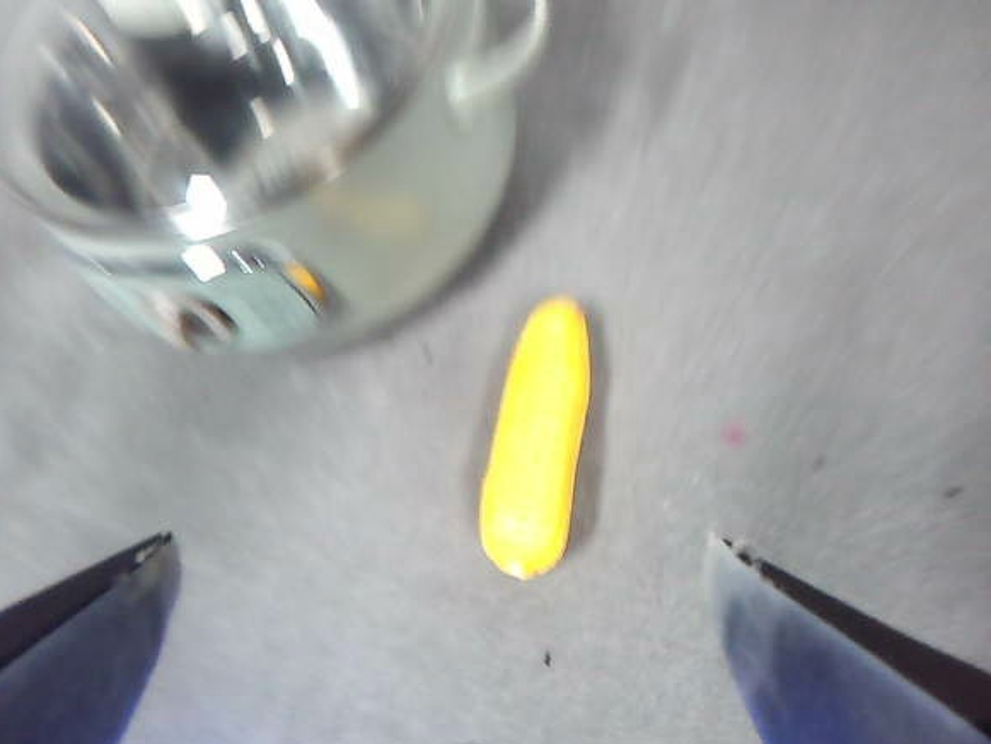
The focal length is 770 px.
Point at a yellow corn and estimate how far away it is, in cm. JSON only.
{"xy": [526, 502], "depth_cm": 34.4}
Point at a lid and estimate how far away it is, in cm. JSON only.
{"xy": [178, 115], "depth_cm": 44.8}
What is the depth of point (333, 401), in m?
0.417
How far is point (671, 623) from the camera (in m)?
0.339
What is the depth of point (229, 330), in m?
0.365
